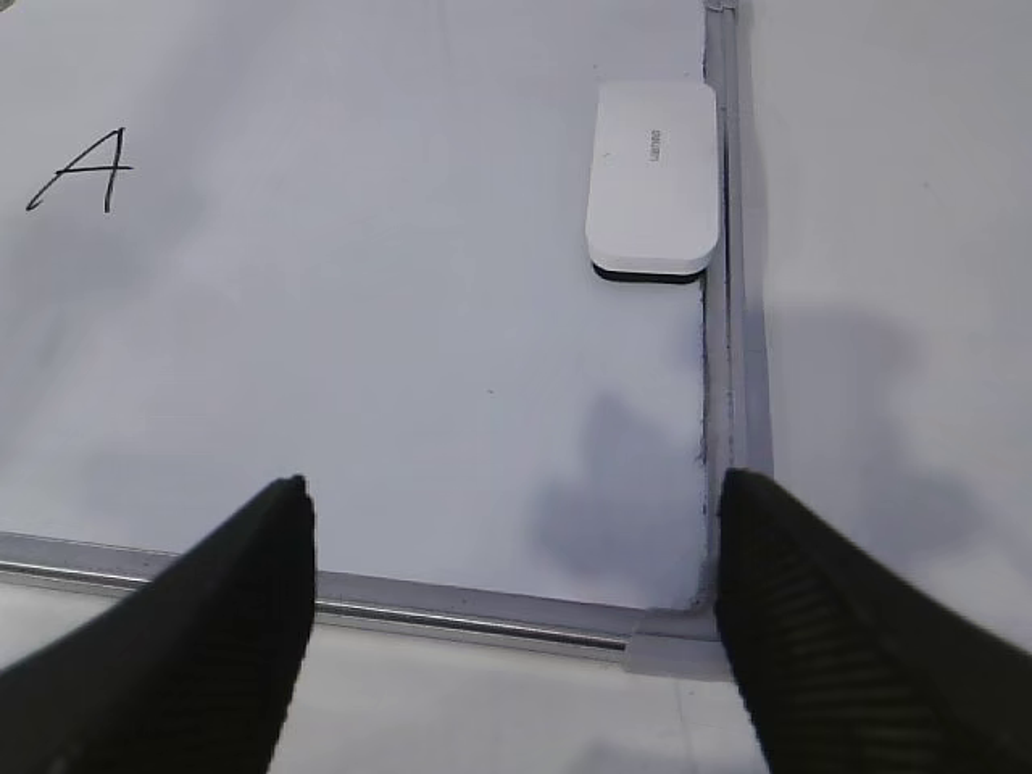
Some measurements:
<question>What does the white eraser seen at <653, 197> measure across (inches)? Number only.</question>
<answer>2.5</answer>
